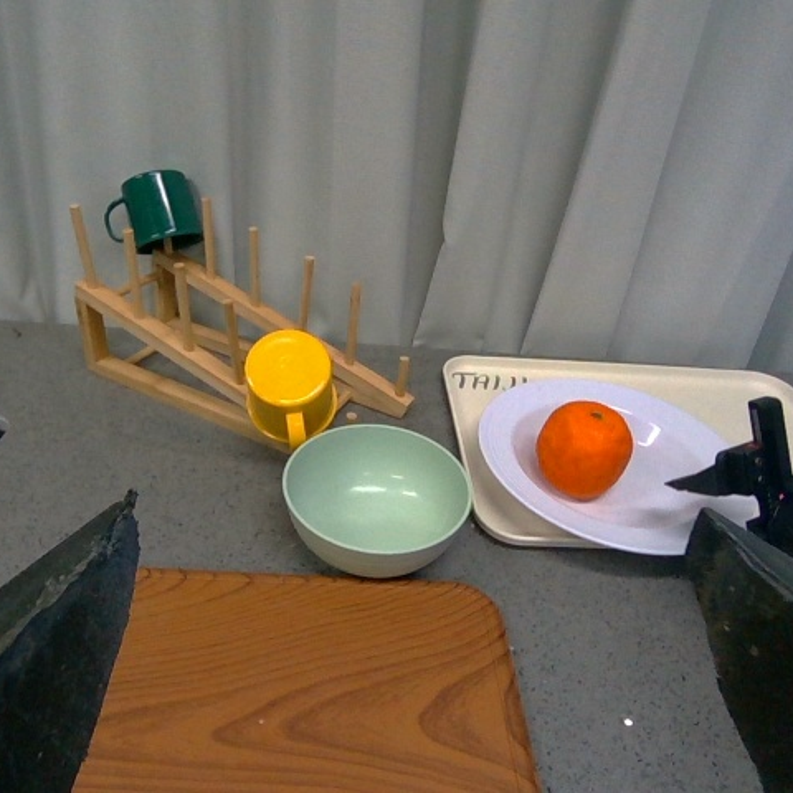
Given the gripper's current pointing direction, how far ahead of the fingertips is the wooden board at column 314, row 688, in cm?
~17.5 centimeters.
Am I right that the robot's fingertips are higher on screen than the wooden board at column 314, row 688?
Yes.
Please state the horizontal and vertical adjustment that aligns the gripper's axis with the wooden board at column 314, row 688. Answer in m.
Left: 0.028 meters; down: 0.272 meters.
